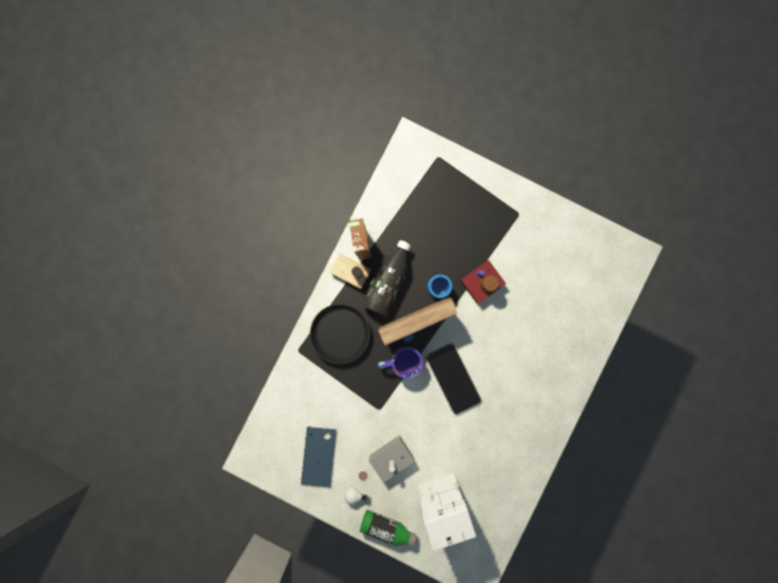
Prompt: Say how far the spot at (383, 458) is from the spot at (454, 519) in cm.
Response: 21.5

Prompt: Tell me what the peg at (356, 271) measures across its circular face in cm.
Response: 2.6

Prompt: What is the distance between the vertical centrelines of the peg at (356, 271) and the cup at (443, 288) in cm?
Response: 19.4

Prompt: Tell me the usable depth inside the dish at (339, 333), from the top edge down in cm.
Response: 2.3

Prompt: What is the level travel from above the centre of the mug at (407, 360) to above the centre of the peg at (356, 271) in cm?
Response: 23.8

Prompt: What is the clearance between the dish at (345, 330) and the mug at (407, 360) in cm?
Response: 4.3

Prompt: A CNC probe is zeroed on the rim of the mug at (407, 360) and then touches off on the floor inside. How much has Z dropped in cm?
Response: 5.4

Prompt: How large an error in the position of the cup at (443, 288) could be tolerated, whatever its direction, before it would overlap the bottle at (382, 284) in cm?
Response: 5.7

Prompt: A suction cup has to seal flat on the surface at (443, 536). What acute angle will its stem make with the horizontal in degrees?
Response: 90

